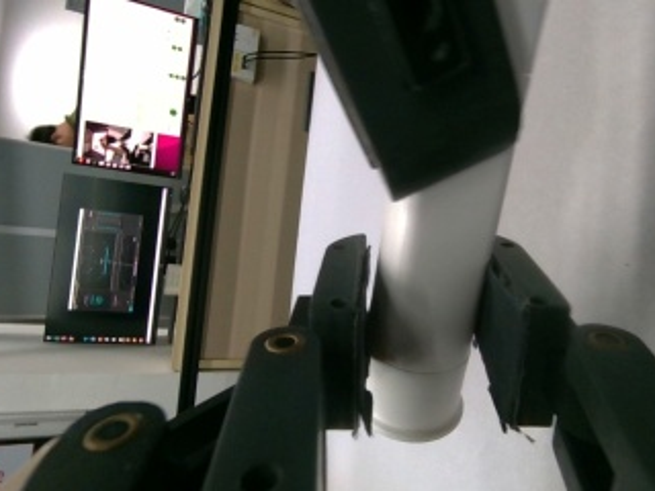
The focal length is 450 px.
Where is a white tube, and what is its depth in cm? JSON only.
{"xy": [443, 221], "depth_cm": 7.9}
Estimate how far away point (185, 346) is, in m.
1.07
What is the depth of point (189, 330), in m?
1.06
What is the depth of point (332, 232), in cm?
35.2
